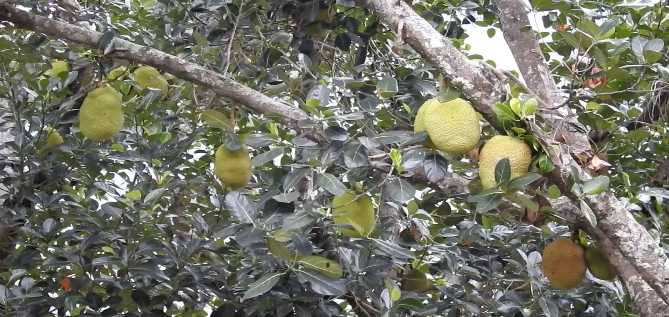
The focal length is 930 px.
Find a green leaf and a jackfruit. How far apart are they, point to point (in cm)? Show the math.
Green leaf: pixel (321, 282), depth ≈ 469.5 cm
Jackfruit: pixel (453, 126), depth ≈ 428.5 cm
Offset in the image plane ≈ 99.1 cm
Depth offset = 469.5 - 428.5 = 41.0 cm
Total distance = √(offset in the image plane² + depth offset²) = √(99.1² + 41.0²) = 107.2 cm
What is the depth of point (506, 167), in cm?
413.1
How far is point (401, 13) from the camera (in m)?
4.870
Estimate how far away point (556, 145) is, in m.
4.274
